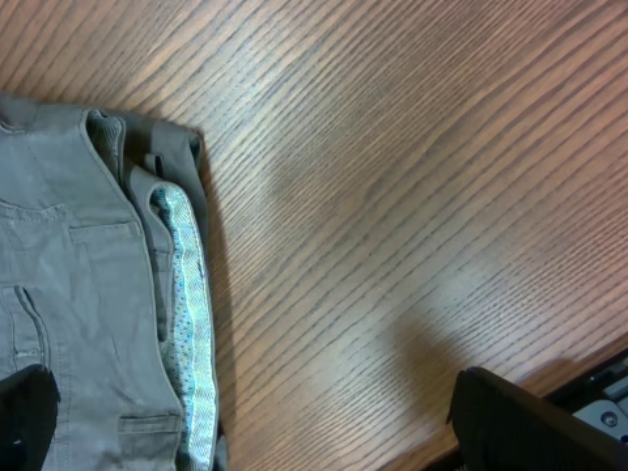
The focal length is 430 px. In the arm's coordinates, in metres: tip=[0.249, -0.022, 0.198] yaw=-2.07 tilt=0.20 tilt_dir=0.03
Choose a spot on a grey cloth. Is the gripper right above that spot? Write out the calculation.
Grey cloth: pixel (12, 241)
Going straight down, the gripper lands at: (285, 208)
Error right in the image ≈ -0.195 m
Error up in the image ≈ -0.025 m
Image right, in the arm's axes = (cos(yaw), sin(yaw)) = (cos(-2.07), sin(-2.07)) = (-0.479, -0.878)
Image up, in the arm's axes = (-sin(yaw), cos(yaw)) = (0.878, -0.479)
Move = error right × image right + error up × image up = -0.195 × (-0.479, -0.878) + (-0.025) × (0.878, -0.479) = (0.071, 0.183) m
New position = tip + move = (0.249, -0.022) + (0.071, 0.183) = (0.320, 0.161) m
Length of the move = √(0.071² + 0.183²) = 0.196 m
Lined up (within 0.02 m)? 0.196 ≥ 0.02, so no
